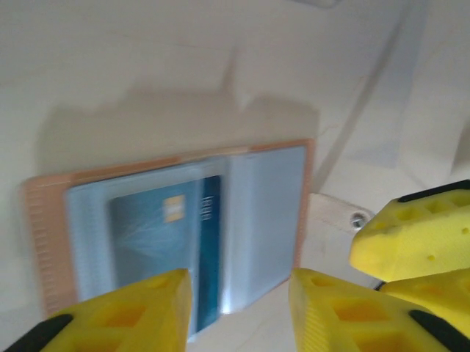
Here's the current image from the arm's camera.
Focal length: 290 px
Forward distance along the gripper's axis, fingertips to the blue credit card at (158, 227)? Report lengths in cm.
3.0 cm
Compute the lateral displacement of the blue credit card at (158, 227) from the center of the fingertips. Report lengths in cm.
3.4 cm to the left
